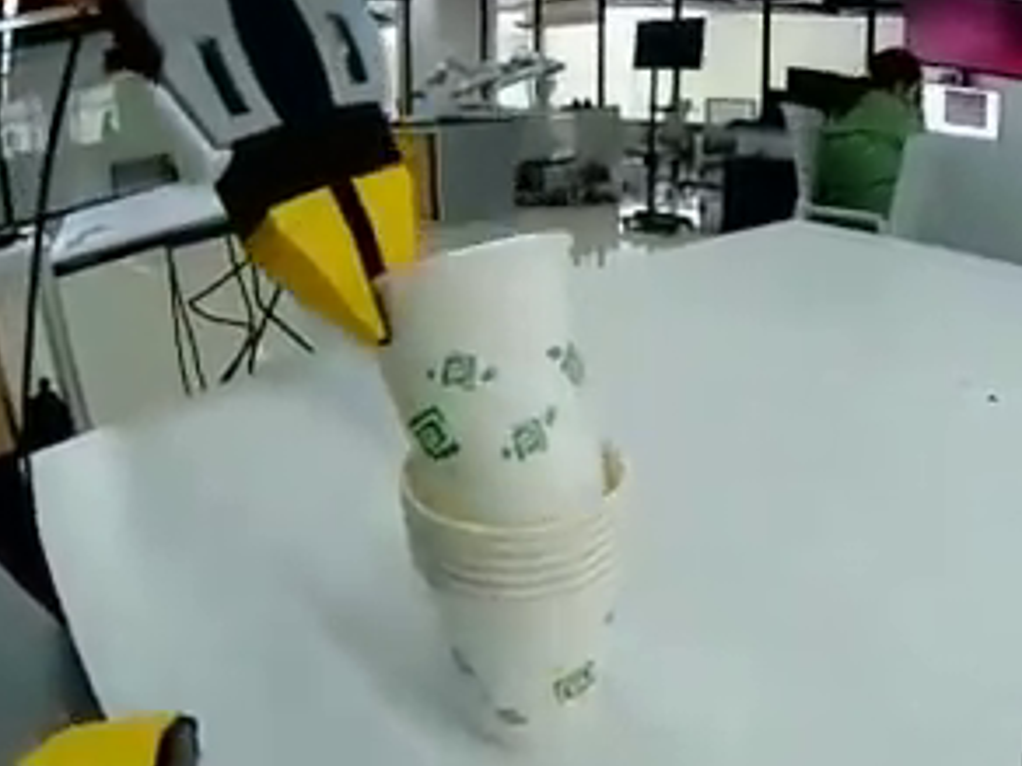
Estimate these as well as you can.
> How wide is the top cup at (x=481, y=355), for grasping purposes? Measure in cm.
Close to 5.5 centimeters.
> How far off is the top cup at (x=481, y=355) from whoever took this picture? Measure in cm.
The depth is 20.3 centimeters.
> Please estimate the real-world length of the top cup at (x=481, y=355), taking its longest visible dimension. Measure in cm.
I make the top cup at (x=481, y=355) about 8.0 centimeters.
